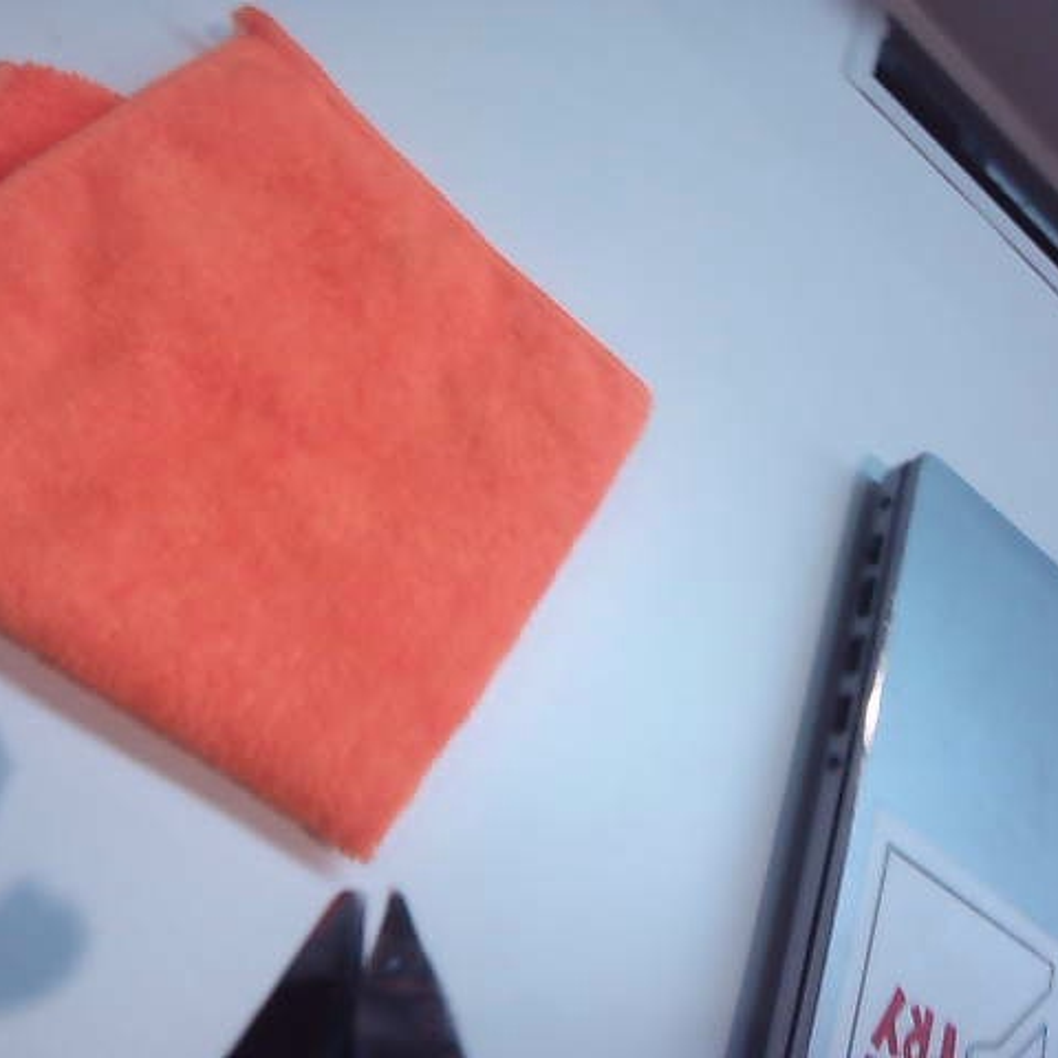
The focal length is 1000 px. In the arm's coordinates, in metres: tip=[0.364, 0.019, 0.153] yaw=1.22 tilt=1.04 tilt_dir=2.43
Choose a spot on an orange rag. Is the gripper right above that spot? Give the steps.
Orange rag: pixel (157, 373)
Going straight down, the gripper lands at: (84, 955)
Offset right in the image ≈ -0.010 m (as if seen from straight overhead; perspective puts the point's pixel right of the landing spot)
Offset up in the image ≈ 0.115 m
Image right, in the arm's axes = (cos(yaw), sin(yaw)) = (cos(1.22), sin(1.22)) = (0.344, 0.939)
Image up, in the arm's axes = (-sin(yaw), cos(yaw)) = (-0.939, 0.344)
Move = offset right × image right + offset up × image up = -0.010 × (0.344, 0.939) + 0.115 × (-0.939, 0.344) = (-0.111, 0.030) m
Goal = tip + move = (0.364, 0.019) + (-0.111, 0.030) = (0.253, 0.049) m
Distance to move = √((-0.111)² + 0.030²) = 0.115 m
Lined up (within 0.02 m)? 0.115 ≥ 0.02, so no
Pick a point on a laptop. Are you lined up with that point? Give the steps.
Laptop: pixel (966, 913)
Going straight down, the gripper lands at: (84, 955)
Offset right in the image ≈ 0.237 m
Offset up in the image ≈ 0.020 m
Image right, in the arm's axes = (cos(yaw), sin(yaw)) = (cos(1.22), sin(1.22)) = (0.344, 0.939)
Image up, in the arm's axes = (-sin(yaw), cos(yaw)) = (-0.939, 0.344)
Move = offset right × image right + offset up × image up = 0.237 × (0.344, 0.939) + 0.020 × (-0.939, 0.344) = (0.063, 0.229) m
Goal = tip + move = (0.364, 0.019) + (0.063, 0.229) = (0.427, 0.248) m
Distance to move = √(0.063² + 0.229²) = 0.238 m
Lined up (within 0.02 m)? 0.238 ≥ 0.02, so no
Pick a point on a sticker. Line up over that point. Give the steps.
Sticker: pixel (957, 975)
Going straight down, the gripper lands at: (84, 955)
Offset right in the image ≈ 0.231 m
Offset up in the image ≈ 0.004 m
Image right, in the arm's axes = (cos(yaw), sin(yaw)) = (cos(1.22), sin(1.22)) = (0.344, 0.939)
Image up, in the arm's axes = (-sin(yaw), cos(yaw)) = (-0.939, 0.344)
Move = offset right × image right + offset up × image up = 0.231 × (0.344, 0.939) + 0.004 × (-0.939, 0.344) = (0.076, 0.218) m
Goal = tip + move = (0.364, 0.019) + (0.076, 0.218) = (0.440, 0.237) m
Distance to move = √(0.076² + 0.218²) = 0.231 m
Lined up to begin with (within 0.02 m)? 0.231 ≥ 0.02, so no
